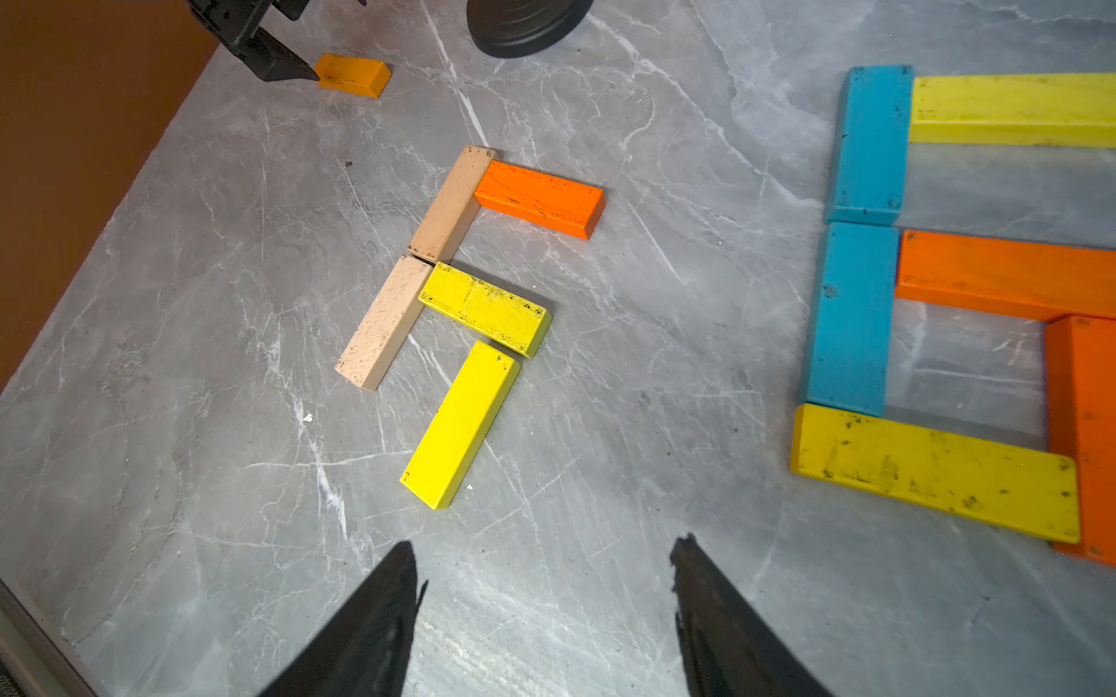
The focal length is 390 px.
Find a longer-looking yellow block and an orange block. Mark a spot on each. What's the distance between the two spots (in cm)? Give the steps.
Longer-looking yellow block: at (994, 110), depth ≈ 19.7 cm
Orange block: at (560, 204), depth ≈ 25.6 cm
Difference in the image plane ≈ 21.9 cm
Depth difference = 25.6 − 19.7 = 5.9 cm
Straight-line distance = √(difference in the image plane² + depth difference²) = √(21.9² + 5.9²) = 22.7 cm
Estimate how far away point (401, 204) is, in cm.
32.0
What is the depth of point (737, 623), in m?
0.068
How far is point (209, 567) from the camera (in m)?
0.267
